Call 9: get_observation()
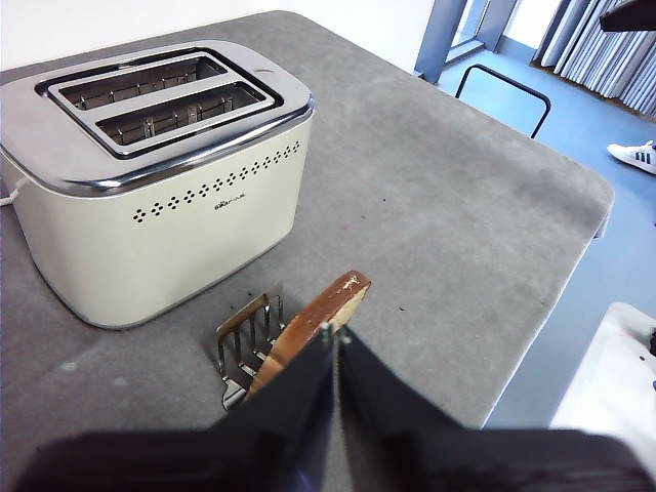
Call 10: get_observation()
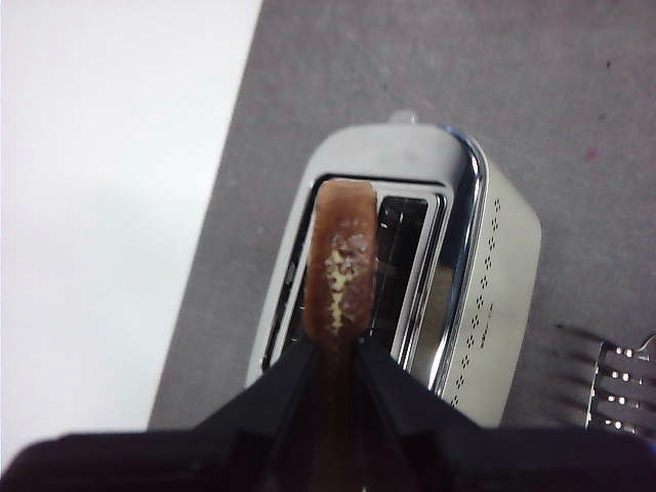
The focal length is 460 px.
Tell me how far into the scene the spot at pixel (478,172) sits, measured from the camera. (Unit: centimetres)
30
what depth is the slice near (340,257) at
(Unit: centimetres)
11
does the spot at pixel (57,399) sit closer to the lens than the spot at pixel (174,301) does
Yes
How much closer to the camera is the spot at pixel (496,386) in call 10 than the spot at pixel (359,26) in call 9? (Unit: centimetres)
87
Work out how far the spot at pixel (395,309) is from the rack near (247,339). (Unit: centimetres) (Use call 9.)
16
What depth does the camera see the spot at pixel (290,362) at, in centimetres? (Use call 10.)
11
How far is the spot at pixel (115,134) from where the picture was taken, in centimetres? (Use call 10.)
61
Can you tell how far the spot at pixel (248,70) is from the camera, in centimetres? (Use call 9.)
44
